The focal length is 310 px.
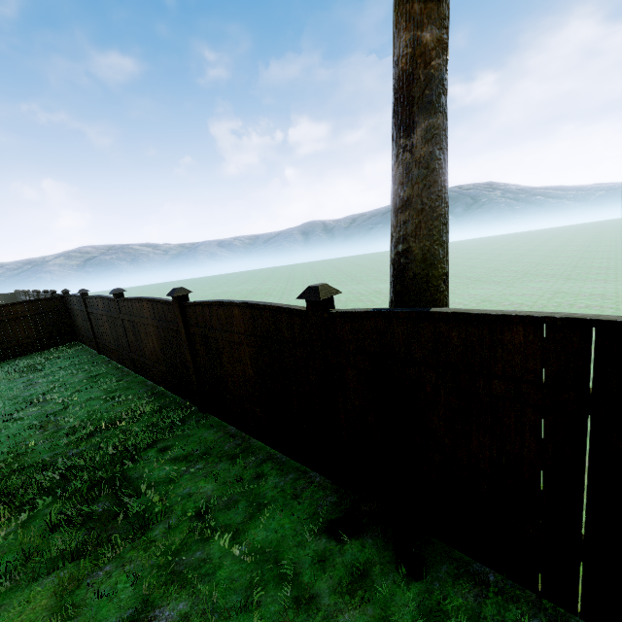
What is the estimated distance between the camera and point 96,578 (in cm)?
280

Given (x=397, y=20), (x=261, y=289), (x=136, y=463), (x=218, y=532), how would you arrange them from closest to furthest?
1. (x=397, y=20)
2. (x=218, y=532)
3. (x=136, y=463)
4. (x=261, y=289)

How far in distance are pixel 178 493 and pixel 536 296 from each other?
11620 millimetres

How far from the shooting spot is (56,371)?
9320 mm

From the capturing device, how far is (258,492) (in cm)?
354

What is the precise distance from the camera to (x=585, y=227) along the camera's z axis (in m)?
42.8

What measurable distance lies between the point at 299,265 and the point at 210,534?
45.9 meters

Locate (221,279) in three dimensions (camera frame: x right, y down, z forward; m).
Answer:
(-12.32, -4.33, 42.62)

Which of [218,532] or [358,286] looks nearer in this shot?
[218,532]

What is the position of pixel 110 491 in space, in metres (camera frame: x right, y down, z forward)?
(-2.49, 2.24, 3.86)

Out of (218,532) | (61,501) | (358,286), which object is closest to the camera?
(218,532)

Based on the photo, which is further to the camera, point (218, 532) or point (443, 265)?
point (218, 532)

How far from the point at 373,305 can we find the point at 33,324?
1339 cm

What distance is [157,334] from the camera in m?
6.30

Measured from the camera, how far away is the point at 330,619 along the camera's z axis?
7.39ft

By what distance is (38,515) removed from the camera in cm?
366

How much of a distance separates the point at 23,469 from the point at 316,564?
15.5 feet

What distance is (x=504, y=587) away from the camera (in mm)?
2299

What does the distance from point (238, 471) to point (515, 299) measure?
10279 millimetres

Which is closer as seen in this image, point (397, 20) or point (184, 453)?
point (397, 20)

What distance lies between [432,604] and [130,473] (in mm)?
3823

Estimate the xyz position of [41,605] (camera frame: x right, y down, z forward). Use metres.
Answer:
(-2.28, 2.50, 2.63)

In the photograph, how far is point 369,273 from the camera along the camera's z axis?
25.3 meters
